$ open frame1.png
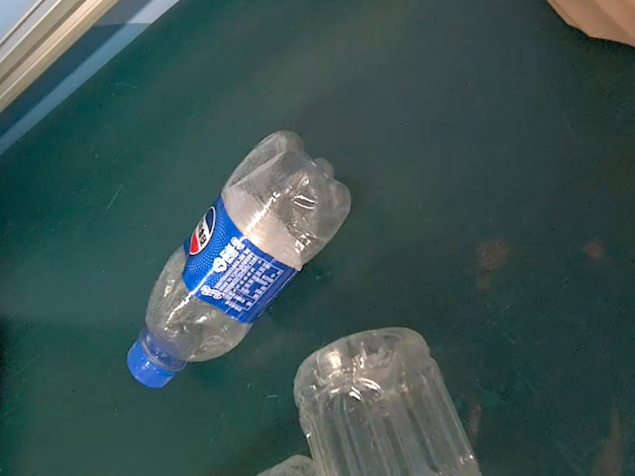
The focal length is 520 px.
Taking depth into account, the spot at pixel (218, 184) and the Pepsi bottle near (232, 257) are 107 mm apart.
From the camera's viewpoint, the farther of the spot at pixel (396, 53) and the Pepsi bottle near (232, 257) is the spot at pixel (396, 53).
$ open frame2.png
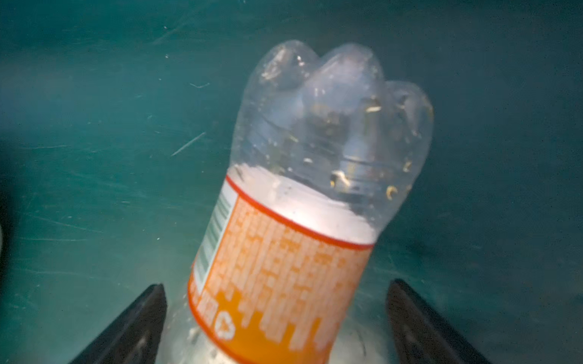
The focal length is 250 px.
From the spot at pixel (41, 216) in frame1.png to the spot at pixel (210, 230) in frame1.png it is 286 mm.
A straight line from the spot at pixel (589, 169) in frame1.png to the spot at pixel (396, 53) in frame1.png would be 122 mm long.
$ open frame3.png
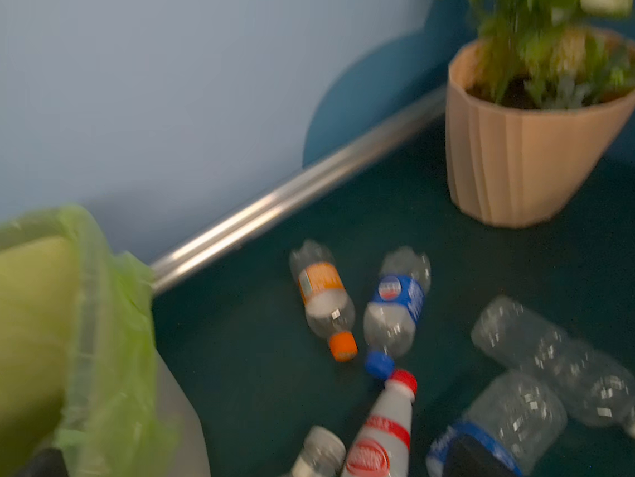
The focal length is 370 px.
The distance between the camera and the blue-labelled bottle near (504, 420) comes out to 388 mm.
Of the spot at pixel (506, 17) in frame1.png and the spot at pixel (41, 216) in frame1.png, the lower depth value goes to the spot at pixel (506, 17) in frame1.png.
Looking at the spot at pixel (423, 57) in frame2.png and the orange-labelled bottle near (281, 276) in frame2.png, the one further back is the spot at pixel (423, 57) in frame2.png.
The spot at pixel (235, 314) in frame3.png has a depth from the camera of 542 mm.
